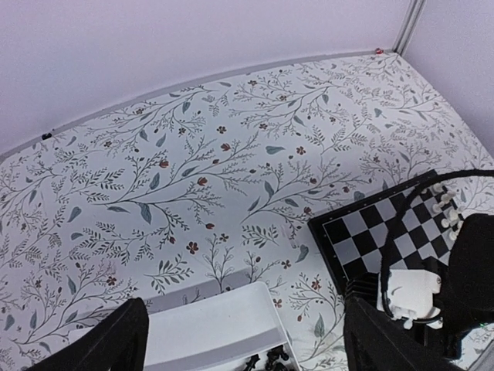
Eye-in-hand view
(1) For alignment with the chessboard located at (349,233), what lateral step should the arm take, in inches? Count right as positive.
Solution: 6
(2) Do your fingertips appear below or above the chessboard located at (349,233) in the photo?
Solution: Below
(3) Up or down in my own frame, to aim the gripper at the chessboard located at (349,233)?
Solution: down
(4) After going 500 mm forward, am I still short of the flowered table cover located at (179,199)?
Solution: No
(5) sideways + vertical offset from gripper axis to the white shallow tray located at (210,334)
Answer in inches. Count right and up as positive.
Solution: [-2, -8]
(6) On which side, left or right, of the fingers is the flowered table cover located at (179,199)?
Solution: left
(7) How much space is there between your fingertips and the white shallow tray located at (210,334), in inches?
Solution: 10
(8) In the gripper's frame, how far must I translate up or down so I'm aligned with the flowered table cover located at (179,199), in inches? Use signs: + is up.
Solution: -4
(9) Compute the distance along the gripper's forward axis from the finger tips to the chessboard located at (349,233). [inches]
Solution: 9
